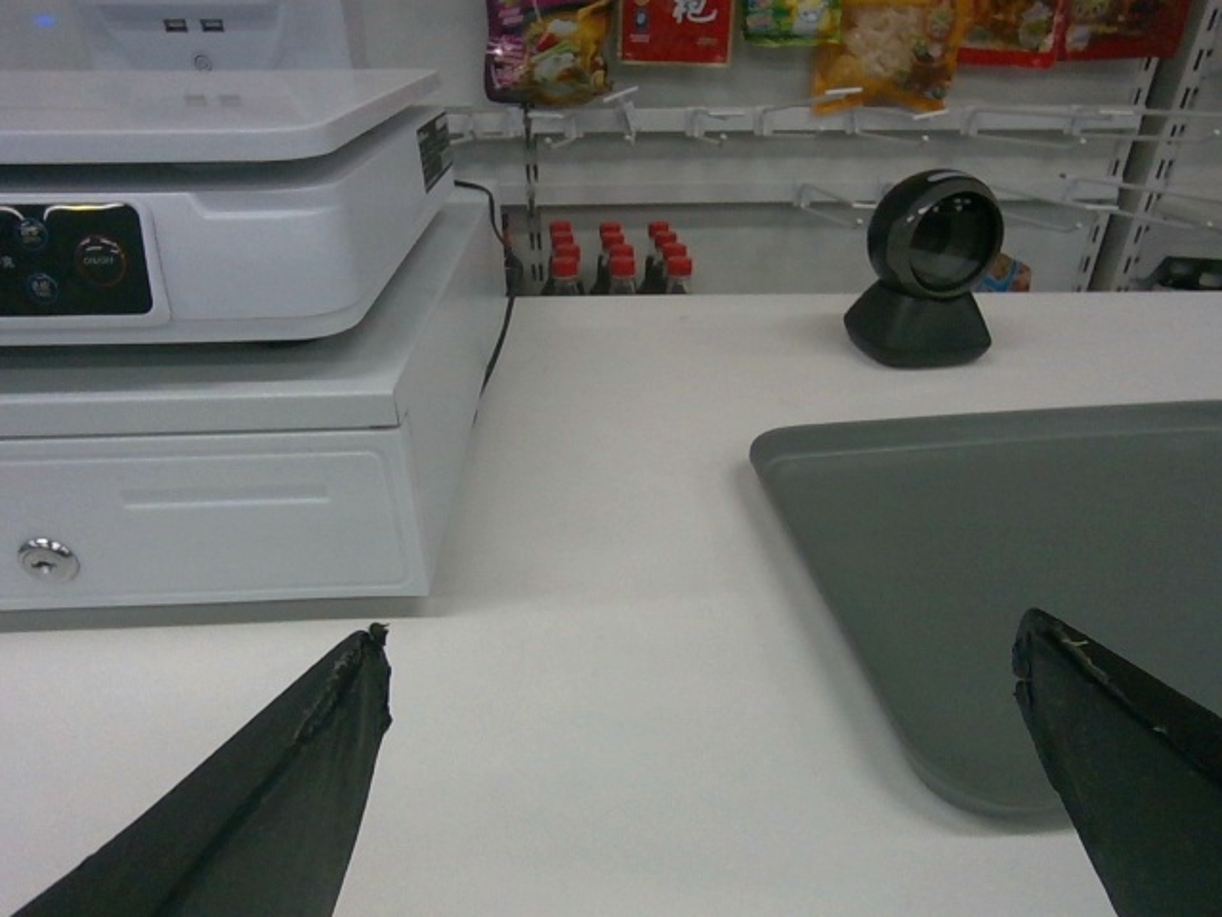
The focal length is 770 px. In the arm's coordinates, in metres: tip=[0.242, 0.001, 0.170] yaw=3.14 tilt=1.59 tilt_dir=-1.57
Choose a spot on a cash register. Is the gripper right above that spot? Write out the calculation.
Cash register: pixel (210, 323)
Where the gripper would land: below the picture
Error right in the picture ≈ -0.151 m
Error up in the picture ≈ 0.186 m
Picture right, in the arm's axes = (cos(yaw), sin(yaw)) = (cos(3.14), sin(3.14)) = (-1.000, 0.002)
Picture up, in the arm's axes = (-sin(yaw), cos(yaw)) = (-0.002, -1.000)
Move = error right * picture right + error up * picture up = -0.151 * (-1.000, 0.002) + 0.186 * (-0.002, -1.000) = (0.151, -0.186) m
Target = tip + move = (0.242, 0.001) + (0.151, -0.186) = (0.393, -0.185) m
Length of the move = sqrt(0.151^2 + (-0.186)^2) = 0.240 m
Lined up (within 0.02 m)? 0.240 >= 0.02, so no
